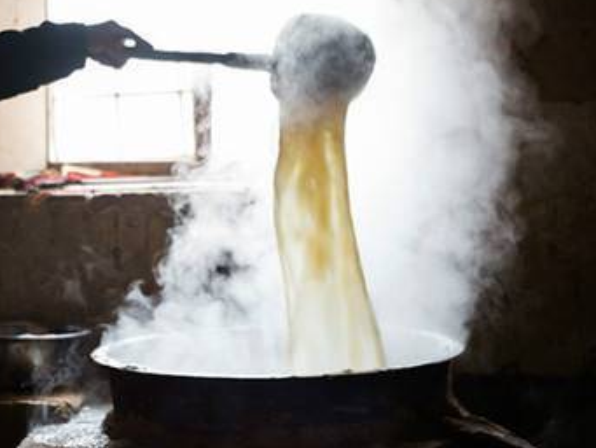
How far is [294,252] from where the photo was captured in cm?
362

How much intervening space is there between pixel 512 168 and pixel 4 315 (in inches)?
94.5

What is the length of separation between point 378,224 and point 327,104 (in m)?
1.27

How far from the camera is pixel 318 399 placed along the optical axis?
118 inches

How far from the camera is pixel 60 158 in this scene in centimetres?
532

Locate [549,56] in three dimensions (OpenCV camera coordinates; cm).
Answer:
(109, -73, 457)

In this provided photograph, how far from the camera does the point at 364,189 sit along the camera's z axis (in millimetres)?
4672

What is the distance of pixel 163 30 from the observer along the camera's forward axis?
5070 millimetres

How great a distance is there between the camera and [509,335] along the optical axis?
459cm

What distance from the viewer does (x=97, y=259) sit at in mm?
4687

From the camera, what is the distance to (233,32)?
500 cm

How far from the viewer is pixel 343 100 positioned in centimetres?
348

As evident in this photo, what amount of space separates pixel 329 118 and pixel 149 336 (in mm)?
1042

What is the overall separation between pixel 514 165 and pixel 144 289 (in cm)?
174

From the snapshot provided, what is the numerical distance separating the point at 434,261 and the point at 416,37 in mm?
1001

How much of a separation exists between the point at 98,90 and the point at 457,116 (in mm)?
1837

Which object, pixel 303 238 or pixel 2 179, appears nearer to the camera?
pixel 303 238

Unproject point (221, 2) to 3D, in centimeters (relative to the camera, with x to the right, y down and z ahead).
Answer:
(-38, -109, 505)

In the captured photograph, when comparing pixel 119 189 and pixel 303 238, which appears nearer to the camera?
pixel 303 238

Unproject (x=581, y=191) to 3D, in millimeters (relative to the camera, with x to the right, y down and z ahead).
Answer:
(1222, -141, 4566)

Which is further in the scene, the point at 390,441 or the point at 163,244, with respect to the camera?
the point at 163,244
